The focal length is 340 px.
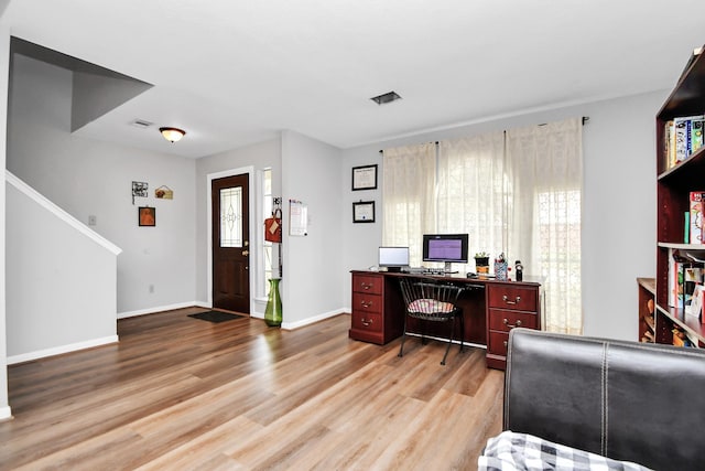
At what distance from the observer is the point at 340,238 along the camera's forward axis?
510 cm

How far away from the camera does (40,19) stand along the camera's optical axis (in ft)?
6.98

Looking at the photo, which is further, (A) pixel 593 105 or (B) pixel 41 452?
(A) pixel 593 105

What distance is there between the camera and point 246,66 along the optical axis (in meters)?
2.70

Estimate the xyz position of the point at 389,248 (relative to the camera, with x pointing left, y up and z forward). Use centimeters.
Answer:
(-43, -15, 398)

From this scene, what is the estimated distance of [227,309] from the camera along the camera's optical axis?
5.33 meters

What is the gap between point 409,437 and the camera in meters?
2.00

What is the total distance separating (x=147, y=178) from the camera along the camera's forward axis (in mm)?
5176

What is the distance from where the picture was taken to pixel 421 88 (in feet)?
10.2

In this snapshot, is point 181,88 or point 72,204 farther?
point 72,204

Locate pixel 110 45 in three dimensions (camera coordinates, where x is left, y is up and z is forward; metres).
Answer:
(1.69, 1.32, 2.40)

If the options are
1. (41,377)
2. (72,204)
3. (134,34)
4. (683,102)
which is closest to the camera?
(683,102)

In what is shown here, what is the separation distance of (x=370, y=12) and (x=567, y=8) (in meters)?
1.14

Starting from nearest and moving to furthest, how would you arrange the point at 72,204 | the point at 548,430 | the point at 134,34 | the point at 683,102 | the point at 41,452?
the point at 548,430 < the point at 683,102 < the point at 41,452 < the point at 134,34 < the point at 72,204

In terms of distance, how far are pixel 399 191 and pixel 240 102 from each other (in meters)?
2.13

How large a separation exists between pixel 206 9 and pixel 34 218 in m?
2.68

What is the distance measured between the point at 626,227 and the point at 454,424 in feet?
8.23

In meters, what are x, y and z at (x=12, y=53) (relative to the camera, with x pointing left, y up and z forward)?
(3.88, 2.07, 3.92)

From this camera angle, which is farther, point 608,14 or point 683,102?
point 608,14

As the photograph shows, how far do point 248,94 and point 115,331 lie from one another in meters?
2.92

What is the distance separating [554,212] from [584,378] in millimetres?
2750

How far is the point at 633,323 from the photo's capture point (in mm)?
3152

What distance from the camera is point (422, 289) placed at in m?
3.38
